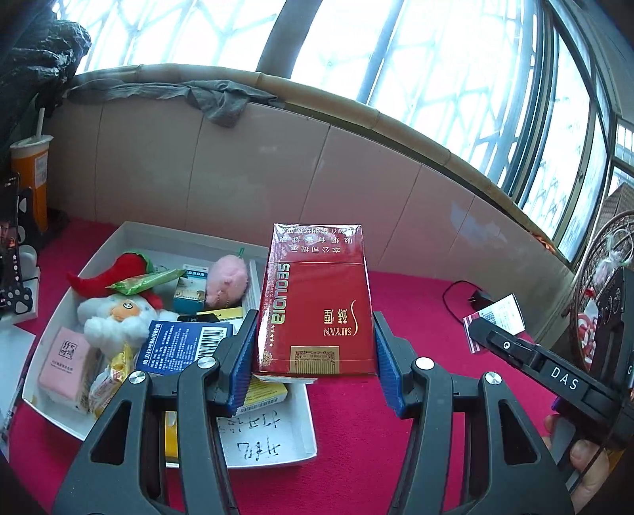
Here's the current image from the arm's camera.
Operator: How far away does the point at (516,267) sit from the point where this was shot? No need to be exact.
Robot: 71 centimeters.
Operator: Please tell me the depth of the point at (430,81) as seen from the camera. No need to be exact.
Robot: 52 centimeters.
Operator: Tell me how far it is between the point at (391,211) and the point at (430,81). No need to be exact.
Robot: 48 centimeters.
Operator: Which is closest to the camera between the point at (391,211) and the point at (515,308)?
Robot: The point at (515,308).
